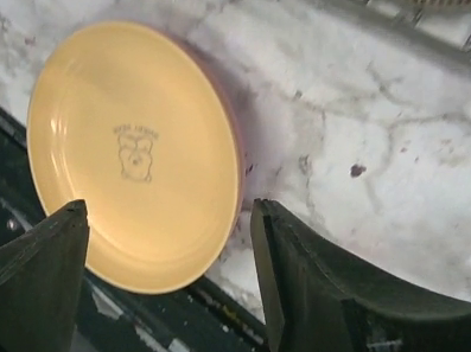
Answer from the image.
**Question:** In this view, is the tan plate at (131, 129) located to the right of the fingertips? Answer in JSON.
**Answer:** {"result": false}

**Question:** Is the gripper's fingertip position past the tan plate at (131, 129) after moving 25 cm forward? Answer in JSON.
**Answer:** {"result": true}

